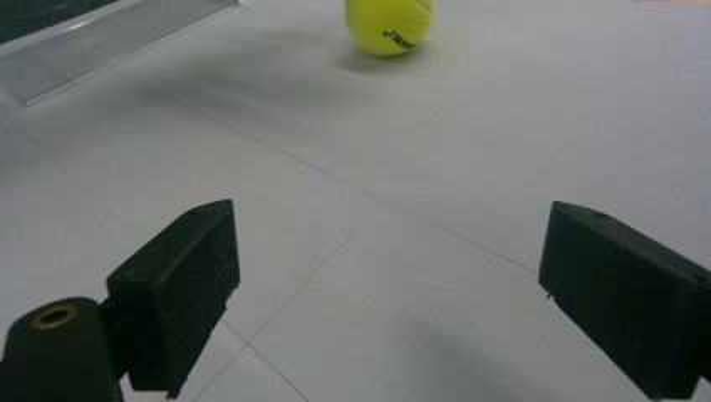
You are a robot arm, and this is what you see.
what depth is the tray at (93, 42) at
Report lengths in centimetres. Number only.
40.5
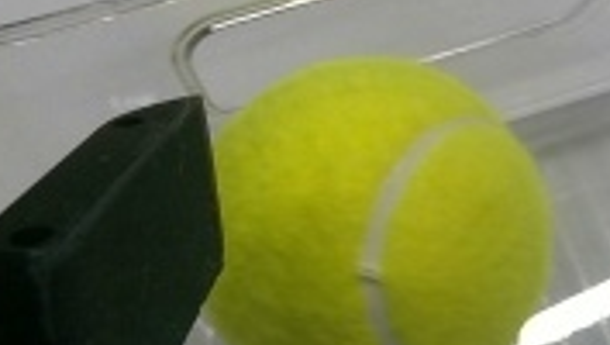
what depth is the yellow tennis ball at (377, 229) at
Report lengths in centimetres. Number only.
11.9
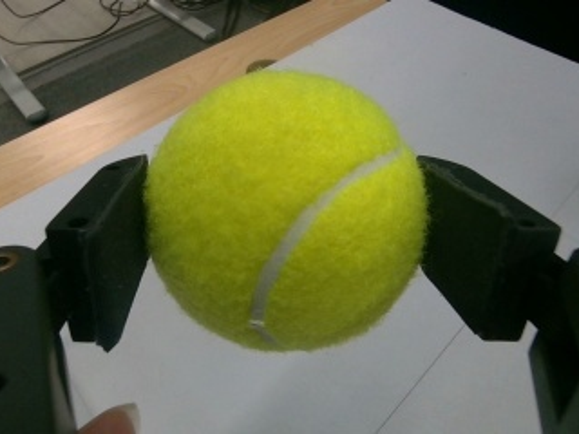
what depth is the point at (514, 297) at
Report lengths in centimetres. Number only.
7.8
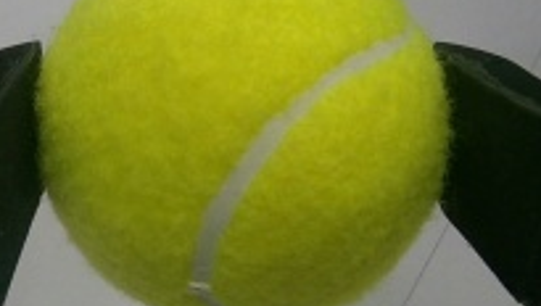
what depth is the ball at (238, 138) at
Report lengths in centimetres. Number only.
6.3
